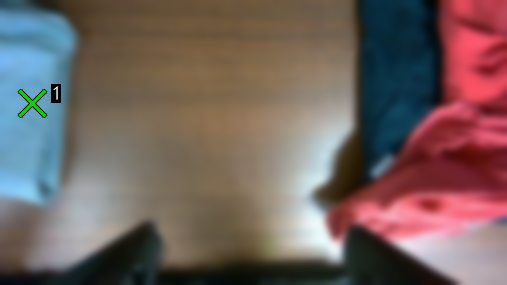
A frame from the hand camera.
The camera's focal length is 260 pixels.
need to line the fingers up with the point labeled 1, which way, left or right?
left
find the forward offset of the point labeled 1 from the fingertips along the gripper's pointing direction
around 19.3 centimetres
